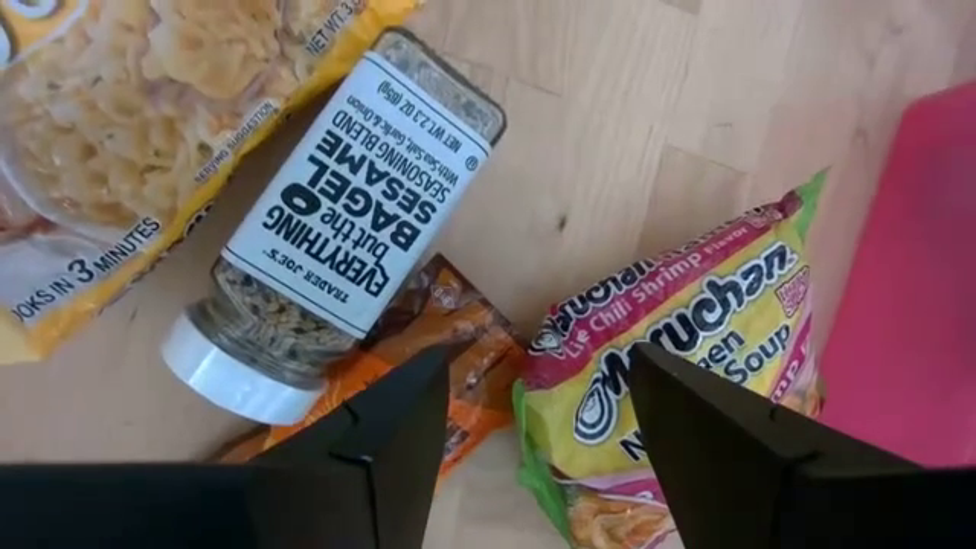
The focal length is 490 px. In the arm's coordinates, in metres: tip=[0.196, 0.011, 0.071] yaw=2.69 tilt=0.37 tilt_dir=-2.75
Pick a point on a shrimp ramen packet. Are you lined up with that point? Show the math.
Shrimp ramen packet: pixel (702, 316)
Where the gripper would land: (483, 323)
Error right in the image ~ 0.068 m
Error up in the image ~ 0.002 m
Image right, in the arm's axes = (cos(yaw), sin(yaw)) = (cos(2.69), sin(2.69)) = (-0.900, 0.436)
Image up, in the arm's axes = (-sin(yaw), cos(yaw)) = (-0.436, -0.900)
Move = error right * image right + error up * image up = 0.068 * (-0.900, 0.436) + 0.002 * (-0.436, -0.900) = (-0.062, 0.028) m
New position = tip + move = (0.196, 0.011) + (-0.062, 0.028) = (0.134, 0.039) m
Length of the move = sqrt((-0.062)**2 + 0.028**2) = 0.068 m
Lined up (within 0.02 m)? 0.068 >= 0.02, so no
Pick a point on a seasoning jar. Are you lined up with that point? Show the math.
Seasoning jar: pixel (336, 229)
Where the gripper would land: (483, 323)
Error right in the image ~ -0.044 m
Error up in the image ~ 0.029 m
Image right, in the arm's axes = (cos(yaw), sin(yaw)) = (cos(2.69), sin(2.69)) = (-0.900, 0.436)
Image up, in the arm's axes = (-sin(yaw), cos(yaw)) = (-0.436, -0.900)
Move = error right * image right + error up * image up = -0.044 * (-0.900, 0.436) + 0.029 * (-0.436, -0.900) = (0.027, -0.045) m
New position = tip + move = (0.196, 0.011) + (0.027, -0.045) = (0.223, -0.034) m
Length of the move = sqrt(0.027**2 + (-0.045)**2) = 0.052 m
Lined up (within 0.02 m)? 0.052 >= 0.02, so no
